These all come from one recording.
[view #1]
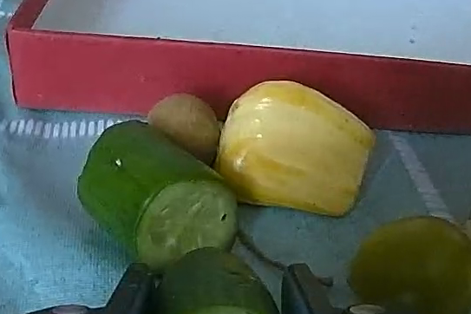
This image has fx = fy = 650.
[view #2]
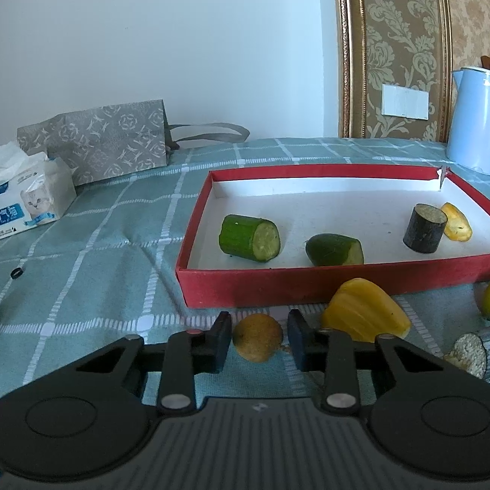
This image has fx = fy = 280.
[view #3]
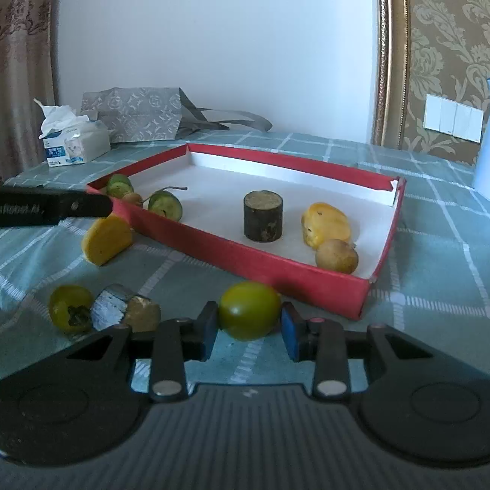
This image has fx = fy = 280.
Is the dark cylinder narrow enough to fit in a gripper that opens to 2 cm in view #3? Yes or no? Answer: No.
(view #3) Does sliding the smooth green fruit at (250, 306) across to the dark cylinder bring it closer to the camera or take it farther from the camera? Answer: Farther.
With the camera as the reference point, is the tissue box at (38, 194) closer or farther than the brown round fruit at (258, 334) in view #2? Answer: Farther.
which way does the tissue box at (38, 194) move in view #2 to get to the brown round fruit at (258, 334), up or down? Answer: Down.
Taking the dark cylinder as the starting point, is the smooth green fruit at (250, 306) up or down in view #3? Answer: Down.
